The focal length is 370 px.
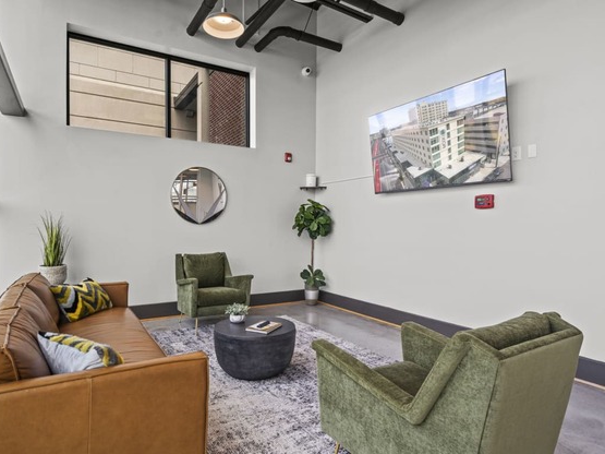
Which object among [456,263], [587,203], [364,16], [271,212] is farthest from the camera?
[271,212]

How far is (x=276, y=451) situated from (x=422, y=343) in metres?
1.04

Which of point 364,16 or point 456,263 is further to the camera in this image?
point 364,16

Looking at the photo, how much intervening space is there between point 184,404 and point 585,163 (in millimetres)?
3535

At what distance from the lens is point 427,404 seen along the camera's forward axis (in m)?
1.44

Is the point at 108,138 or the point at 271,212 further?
the point at 271,212

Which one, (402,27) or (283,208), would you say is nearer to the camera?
(402,27)

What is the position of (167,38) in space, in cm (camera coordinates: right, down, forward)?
(-187, -260, 509)

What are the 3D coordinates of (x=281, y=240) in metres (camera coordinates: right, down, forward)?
(-0.34, 0.22, 6.07)

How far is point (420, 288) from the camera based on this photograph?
15.1 feet

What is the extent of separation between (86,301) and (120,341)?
1007 mm

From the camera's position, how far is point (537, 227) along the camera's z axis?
351 centimetres

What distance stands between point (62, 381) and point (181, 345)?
272 cm

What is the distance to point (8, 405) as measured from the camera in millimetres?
1208

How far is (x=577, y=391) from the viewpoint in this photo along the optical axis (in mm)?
3026

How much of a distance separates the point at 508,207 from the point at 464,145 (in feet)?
2.52

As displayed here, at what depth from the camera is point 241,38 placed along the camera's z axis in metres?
5.42

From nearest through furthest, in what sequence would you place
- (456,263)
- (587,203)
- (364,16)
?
(587,203)
(456,263)
(364,16)

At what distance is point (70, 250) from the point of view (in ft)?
14.7

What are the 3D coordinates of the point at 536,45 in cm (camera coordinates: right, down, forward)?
(216, -168, 354)

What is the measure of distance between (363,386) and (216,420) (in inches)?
47.0

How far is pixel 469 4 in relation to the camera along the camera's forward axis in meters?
4.12

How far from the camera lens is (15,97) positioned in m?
3.61
